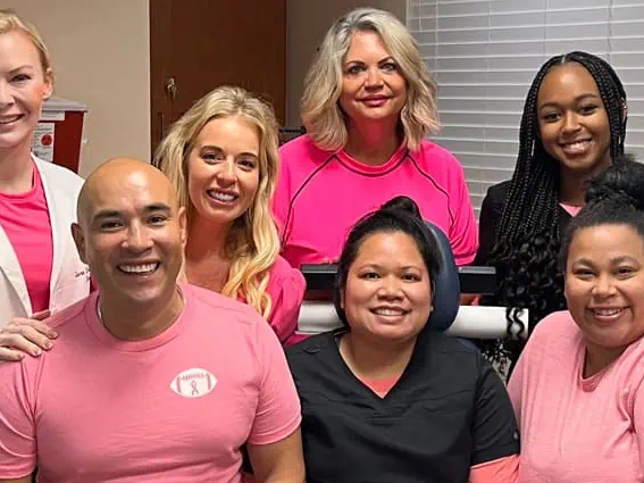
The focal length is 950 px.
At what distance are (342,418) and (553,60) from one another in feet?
3.63

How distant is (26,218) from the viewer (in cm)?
194

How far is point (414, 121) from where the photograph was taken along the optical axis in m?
2.54

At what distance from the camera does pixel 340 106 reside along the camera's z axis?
2557 mm

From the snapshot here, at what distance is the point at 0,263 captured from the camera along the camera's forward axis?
1.87m

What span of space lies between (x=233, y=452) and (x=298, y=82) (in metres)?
3.21

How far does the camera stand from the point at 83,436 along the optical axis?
5.36 feet

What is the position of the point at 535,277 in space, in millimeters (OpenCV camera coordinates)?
(501, 85, 2245)

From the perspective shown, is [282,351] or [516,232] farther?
[516,232]

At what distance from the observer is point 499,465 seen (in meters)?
1.85

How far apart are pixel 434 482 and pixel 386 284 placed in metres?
0.39

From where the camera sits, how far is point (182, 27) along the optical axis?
167 inches

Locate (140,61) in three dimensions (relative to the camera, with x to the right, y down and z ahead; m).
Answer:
(-0.59, -0.59, 3.09)

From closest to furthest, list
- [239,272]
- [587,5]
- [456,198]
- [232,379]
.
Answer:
[232,379] < [239,272] < [456,198] < [587,5]

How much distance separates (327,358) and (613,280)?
57cm

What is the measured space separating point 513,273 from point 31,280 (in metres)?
1.10

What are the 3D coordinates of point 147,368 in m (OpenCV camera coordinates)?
(-0.31, 0.23, 1.68)

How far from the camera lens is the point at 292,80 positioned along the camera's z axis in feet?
15.6

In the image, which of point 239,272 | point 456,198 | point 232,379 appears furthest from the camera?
point 456,198

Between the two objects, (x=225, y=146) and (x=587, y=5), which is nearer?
(x=225, y=146)

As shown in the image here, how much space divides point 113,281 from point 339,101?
108cm

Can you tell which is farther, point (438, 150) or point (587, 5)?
point (587, 5)

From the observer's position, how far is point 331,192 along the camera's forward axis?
2.47 meters
